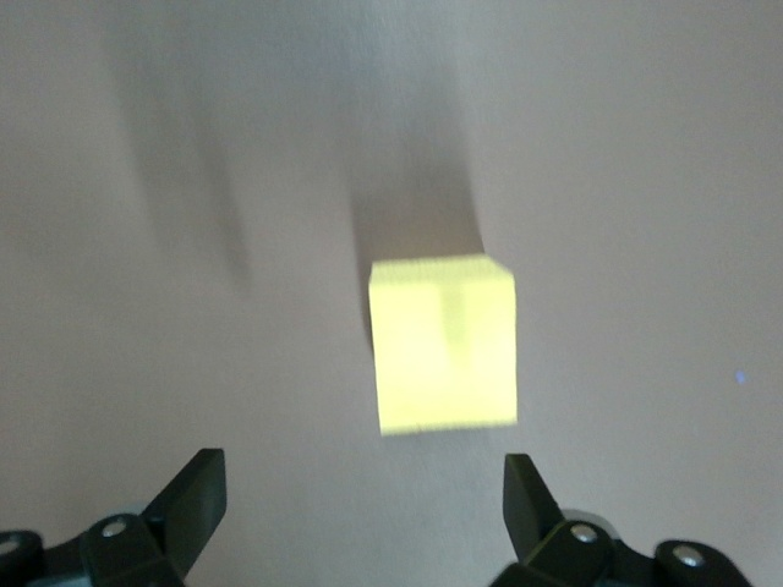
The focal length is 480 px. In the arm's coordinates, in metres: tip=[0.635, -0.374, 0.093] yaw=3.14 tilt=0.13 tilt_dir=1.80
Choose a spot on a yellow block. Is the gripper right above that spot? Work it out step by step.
Yellow block: at (442, 312)
Going straight down, the gripper lands at: (371, 373)
Gap right in the image ≈ 0.031 m
Gap up in the image ≈ 0.049 m
Image right, in the arm's axes = (cos(yaw), sin(yaw)) = (cos(3.14), sin(3.14)) = (-1.000, 0.002)
Image up, in the arm's axes = (-sin(yaw), cos(yaw)) = (-0.002, -1.000)
Move = gap right × image right + gap up × image up = 0.031 × (-1.000, 0.002) + 0.049 × (-0.002, -1.000) = (-0.031, -0.049) m
Goal = tip + move = (0.635, -0.374) + (-0.031, -0.049) = (0.604, -0.423) m
Length of the move = √((-0.031)² + (-0.049)²) = 0.058 m
Lined up (within 0.02 m)? 0.058 ≥ 0.02, so no
